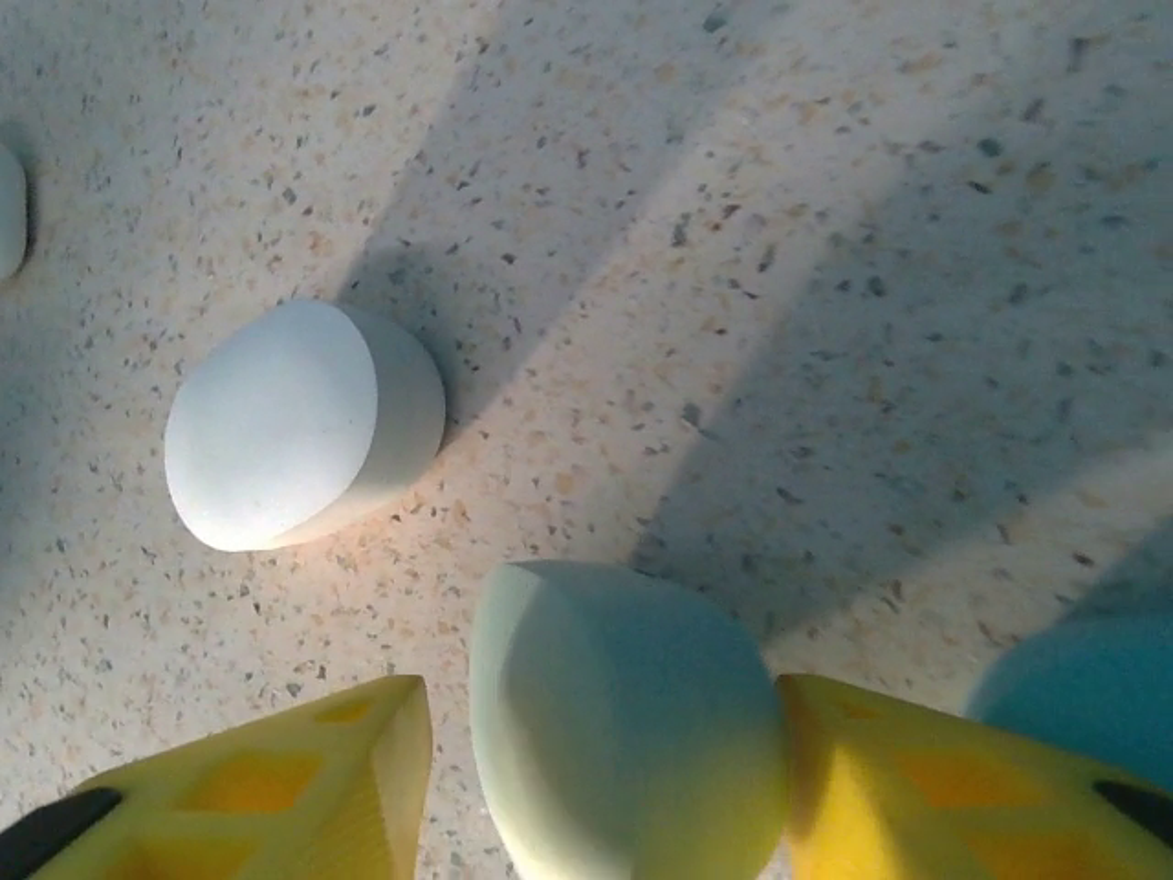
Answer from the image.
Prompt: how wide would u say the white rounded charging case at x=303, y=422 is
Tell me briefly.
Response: 4.2cm wide.

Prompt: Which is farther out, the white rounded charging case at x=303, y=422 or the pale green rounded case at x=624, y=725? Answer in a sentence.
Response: The white rounded charging case is deeper.

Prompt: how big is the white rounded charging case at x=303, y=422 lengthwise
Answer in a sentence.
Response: I'd guess 6.0cm.

